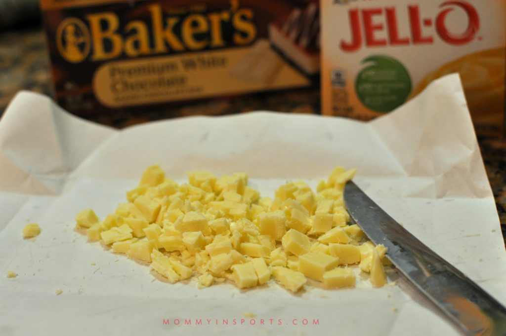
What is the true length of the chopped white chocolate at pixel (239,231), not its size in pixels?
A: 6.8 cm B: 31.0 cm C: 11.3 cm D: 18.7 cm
C: 11.3 cm
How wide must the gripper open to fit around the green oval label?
2.6 cm.
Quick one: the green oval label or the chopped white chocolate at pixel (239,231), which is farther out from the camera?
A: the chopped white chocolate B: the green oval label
B: the green oval label
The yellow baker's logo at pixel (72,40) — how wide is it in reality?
1.6 cm.
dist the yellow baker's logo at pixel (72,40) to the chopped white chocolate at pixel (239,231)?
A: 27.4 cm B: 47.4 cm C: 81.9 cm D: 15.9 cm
D: 15.9 cm
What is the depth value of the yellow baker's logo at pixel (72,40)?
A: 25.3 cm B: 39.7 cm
B: 39.7 cm
